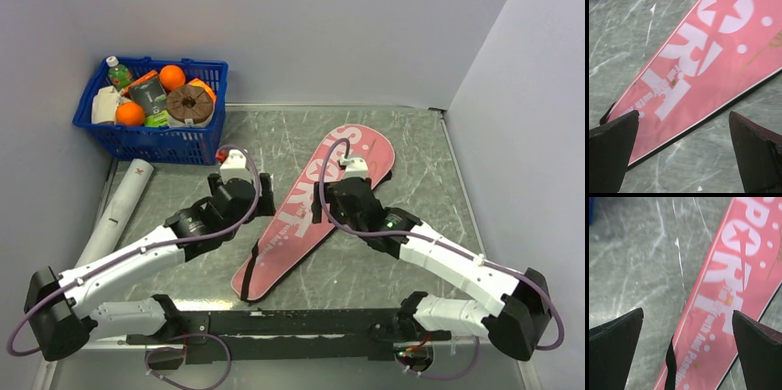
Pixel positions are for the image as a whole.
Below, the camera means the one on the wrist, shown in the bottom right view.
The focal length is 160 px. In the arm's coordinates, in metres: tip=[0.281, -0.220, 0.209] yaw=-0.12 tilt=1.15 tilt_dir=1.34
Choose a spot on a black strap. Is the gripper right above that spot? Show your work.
Black strap: pixel (670, 366)
Going straight down, the gripper lands at: (668, 325)
Gap right in the picture ~ 0.006 m
Gap up in the picture ~ -0.077 m
Picture right, in the arm's axes = (cos(yaw), sin(yaw)) = (cos(-0.12), sin(-0.12)) = (0.993, -0.120)
Picture up, in the arm's axes = (-sin(yaw), cos(yaw)) = (0.120, 0.993)
Move = gap right * picture right + gap up * picture up = 0.006 * (0.993, -0.120) + (-0.077) * (0.120, 0.993) = (-0.003, -0.077) m
Goal = tip + move = (0.281, -0.220) + (-0.003, -0.077) = (0.278, -0.297) m
Distance to move = sqrt((-0.003)**2 + (-0.077)**2) = 0.077 m
Lined up (within 0.02 m)? 0.077 >= 0.02, so no
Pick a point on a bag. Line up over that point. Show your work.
Bag: pixel (746, 269)
Going straight down, the gripper lands at: (668, 325)
Gap right in the picture ~ 0.170 m
Gap up in the picture ~ 0.130 m
Picture right, in the arm's axes = (cos(yaw), sin(yaw)) = (cos(-0.12), sin(-0.12)) = (0.993, -0.120)
Picture up, in the arm's axes = (-sin(yaw), cos(yaw)) = (0.120, 0.993)
Move = gap right * picture right + gap up * picture up = 0.170 * (0.993, -0.120) + 0.130 * (0.120, 0.993) = (0.184, 0.109) m
Goal = tip + move = (0.281, -0.220) + (0.184, 0.109) = (0.465, -0.111) m
Distance to move = sqrt(0.184**2 + 0.109**2) = 0.214 m
Already lined up (within 0.02 m)? 0.214 >= 0.02, so no
